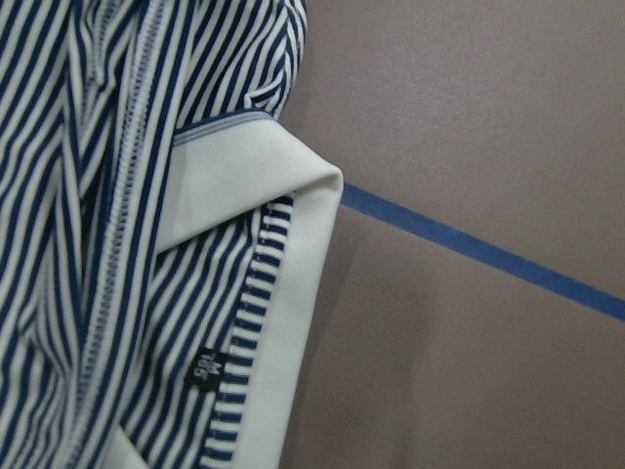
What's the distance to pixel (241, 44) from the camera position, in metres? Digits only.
0.183
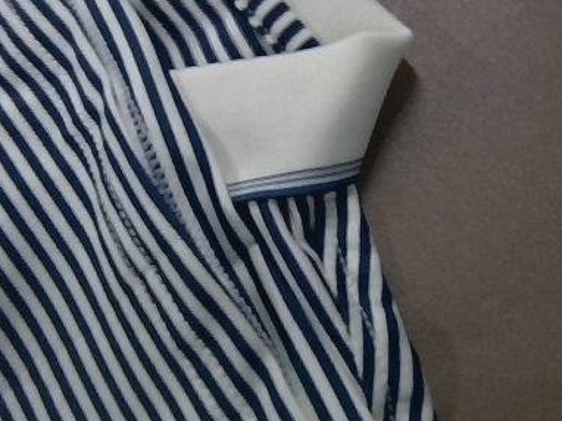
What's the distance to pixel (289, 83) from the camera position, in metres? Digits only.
0.182
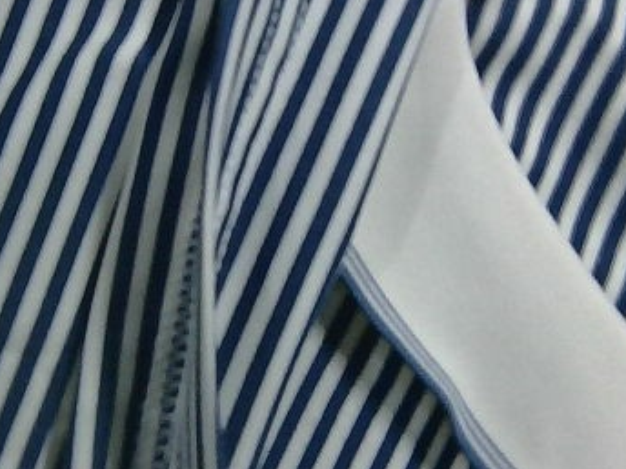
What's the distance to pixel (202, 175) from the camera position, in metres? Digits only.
0.144
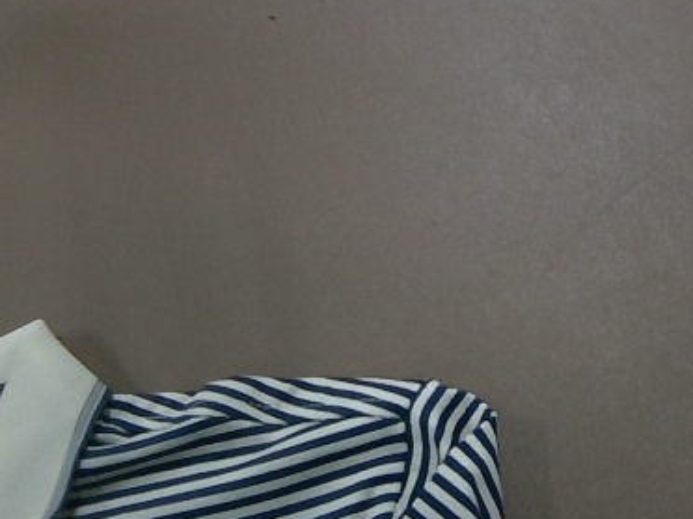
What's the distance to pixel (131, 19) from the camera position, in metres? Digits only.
0.396
